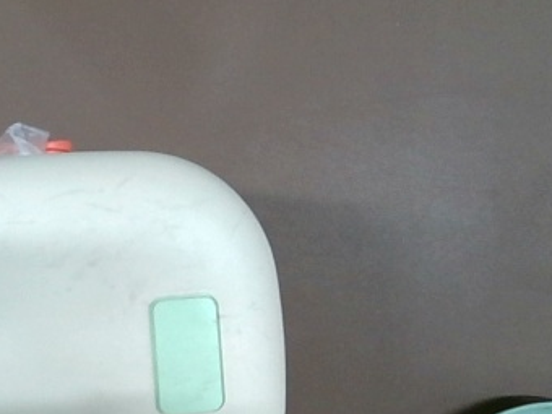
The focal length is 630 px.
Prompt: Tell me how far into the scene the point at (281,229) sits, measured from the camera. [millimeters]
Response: 424 millimeters.

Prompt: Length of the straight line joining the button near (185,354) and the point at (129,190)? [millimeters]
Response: 67 millimeters.

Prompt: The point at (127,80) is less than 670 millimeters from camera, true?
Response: Yep.

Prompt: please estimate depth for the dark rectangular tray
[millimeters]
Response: Not in view.

